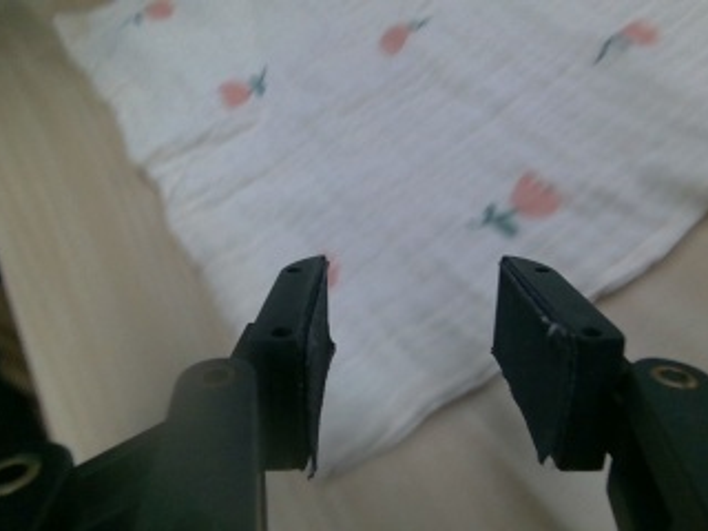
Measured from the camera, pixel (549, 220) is 5.9 inches away.
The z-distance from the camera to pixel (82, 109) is 9.5 inches.
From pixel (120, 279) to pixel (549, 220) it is 6.0 inches.
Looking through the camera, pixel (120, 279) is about 7.1 inches away.
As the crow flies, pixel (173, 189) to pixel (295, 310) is 5.5 inches.
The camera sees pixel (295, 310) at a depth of 3.1 inches.
